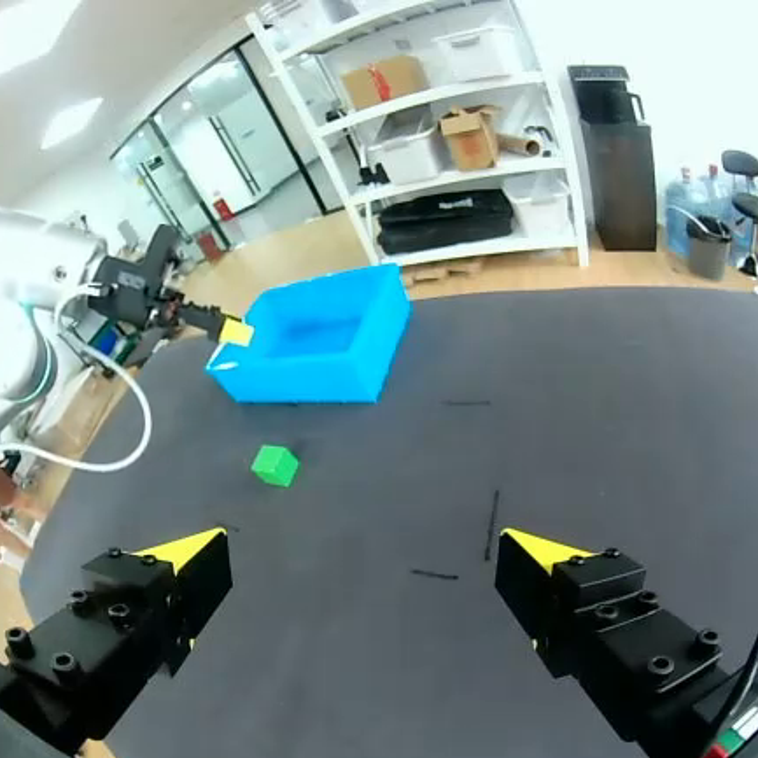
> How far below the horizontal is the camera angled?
about 40 degrees
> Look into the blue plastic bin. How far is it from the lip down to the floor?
about 7.0 centimetres
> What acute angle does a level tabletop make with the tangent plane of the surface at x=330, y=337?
about 2 degrees
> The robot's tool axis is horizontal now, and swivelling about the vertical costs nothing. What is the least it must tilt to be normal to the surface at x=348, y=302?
about 5 degrees
